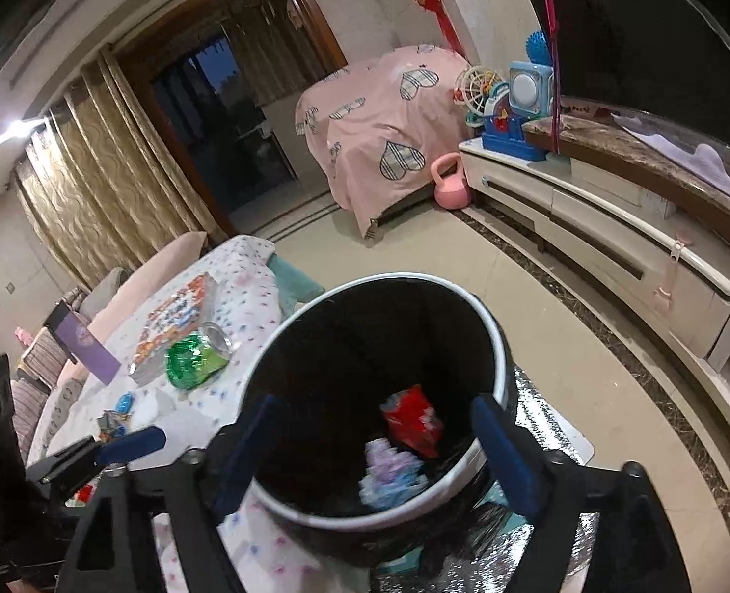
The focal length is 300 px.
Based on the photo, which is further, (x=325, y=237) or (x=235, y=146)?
(x=235, y=146)

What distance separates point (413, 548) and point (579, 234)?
0.817 metres

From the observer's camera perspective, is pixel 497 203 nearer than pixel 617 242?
No

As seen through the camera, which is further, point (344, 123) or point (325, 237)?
point (325, 237)

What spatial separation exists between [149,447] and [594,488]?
24.3 centimetres

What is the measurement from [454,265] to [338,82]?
1411mm

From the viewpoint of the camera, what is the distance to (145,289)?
1.350 m

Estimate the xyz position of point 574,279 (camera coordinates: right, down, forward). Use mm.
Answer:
(643, -63, 769)

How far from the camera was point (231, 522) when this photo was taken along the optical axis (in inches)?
6.33

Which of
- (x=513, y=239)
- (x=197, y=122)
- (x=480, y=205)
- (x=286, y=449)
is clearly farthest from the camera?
(x=197, y=122)

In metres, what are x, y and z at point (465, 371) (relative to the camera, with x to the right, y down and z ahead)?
(0.085, 0.063, 0.240)

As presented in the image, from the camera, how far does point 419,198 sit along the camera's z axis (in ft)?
4.615

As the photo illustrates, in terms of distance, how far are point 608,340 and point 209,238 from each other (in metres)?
2.431

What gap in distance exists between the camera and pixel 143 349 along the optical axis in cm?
38.2

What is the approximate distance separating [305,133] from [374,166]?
2.879 ft

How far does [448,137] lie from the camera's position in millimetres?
1173

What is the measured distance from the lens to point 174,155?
1738mm

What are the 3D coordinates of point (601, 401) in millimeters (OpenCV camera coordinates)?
(525, 225, 489)

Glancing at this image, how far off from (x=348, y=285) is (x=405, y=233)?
3.706 feet

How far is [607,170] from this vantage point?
1.531 ft

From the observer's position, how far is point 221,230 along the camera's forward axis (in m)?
2.116

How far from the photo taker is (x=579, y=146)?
511mm

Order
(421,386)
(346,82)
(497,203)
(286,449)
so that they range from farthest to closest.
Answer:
(346,82)
(497,203)
(421,386)
(286,449)
